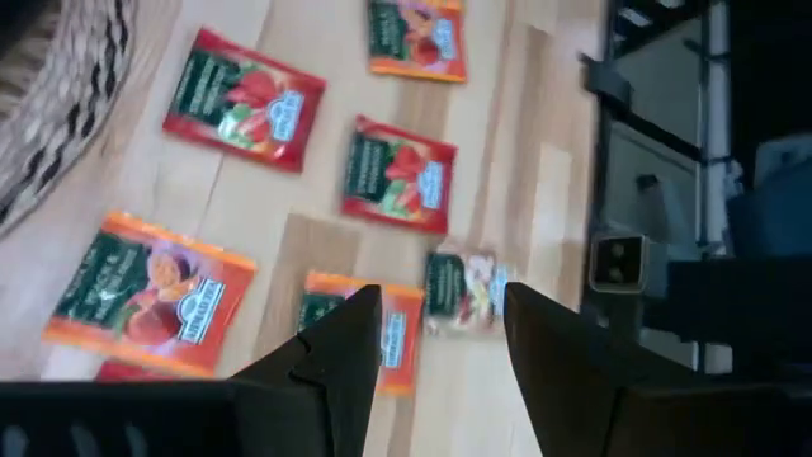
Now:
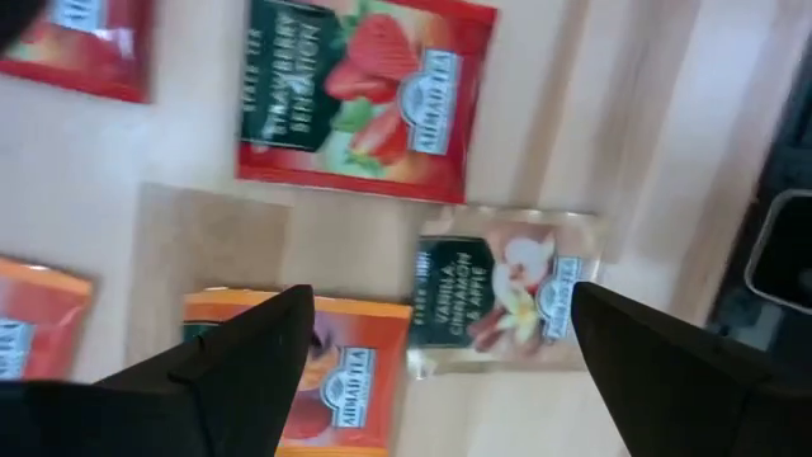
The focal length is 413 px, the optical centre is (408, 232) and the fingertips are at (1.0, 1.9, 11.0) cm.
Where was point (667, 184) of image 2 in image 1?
[543, 232]
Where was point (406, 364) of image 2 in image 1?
[422, 328]
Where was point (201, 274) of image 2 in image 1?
[313, 264]
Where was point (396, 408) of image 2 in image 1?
[417, 357]
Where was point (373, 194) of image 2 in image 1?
[404, 227]
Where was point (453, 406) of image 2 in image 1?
[448, 360]
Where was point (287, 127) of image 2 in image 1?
[365, 190]
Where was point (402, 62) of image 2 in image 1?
[418, 166]
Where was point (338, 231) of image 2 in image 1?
[386, 246]
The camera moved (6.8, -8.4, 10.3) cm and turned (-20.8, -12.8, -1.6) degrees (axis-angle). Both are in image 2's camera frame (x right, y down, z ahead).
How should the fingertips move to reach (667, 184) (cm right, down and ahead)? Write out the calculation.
Same point in image 1: (543, 232)
Lens distortion: small
With the camera's turn undone = (543, 232) rotated by (20.8, 12.8, 1.6) degrees = (673, 71)
Shift in y = 71 - 184 = -113 px
Pixels from centre = 71 - 232 = -161 px
Depth = (focal length * move down - pixels from centre * move ahead) / shift = (413 * (-8.4) - (-161) * 10.3) / (-113) = (-3469.2 - (-1658.3)) / (-113) = -1810.9 / (-113) = 16.0 cm
Right of the camera: about 10.2 cm
Down from the camera: about -1.9 cm
Offset = (right, down, depth) - fingertips = (10.2, -1.9, 16.0) - (1.0, 1.9, 11.0) = (9.2, -3.8, 5.0) cm
Would the fingertips close on that exact spot? no
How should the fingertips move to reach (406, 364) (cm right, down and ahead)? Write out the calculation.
Same point in image 1: (422, 328)
Lens distortion: small
With the camera's turn undone = (422, 328) rotated by (20.8, 12.8, 1.6) degrees = (516, 178)
Shift in y = 178 - 364 = -186 px
Pixels from centre = 178 - 232 = -54 px
Depth = (focal length * move down - pixels from centre * move ahead) / shift = (413 * (-8.4) - (-54) * 10.3) / (-186) = (-3469.2 - (-556.2)) / (-186) = -2913 / (-186) = 15.7 cm
Right of the camera = (x - centre x) * depth / focal length = (406 - 408) * 15.7 / 413 = -0.1 cm
Down from the camera = (y - centre y) * depth / focal length = (364 - 232) * 15.7 / 413 = 5.0 cm
Offset = (right, down, depth) - fingertips = (-0.1, 5.0, 15.7) - (1.0, 1.9, 11.0) = (-1.1, 3.1, 4.7) cm
Would the fingertips close on that exact spot? no
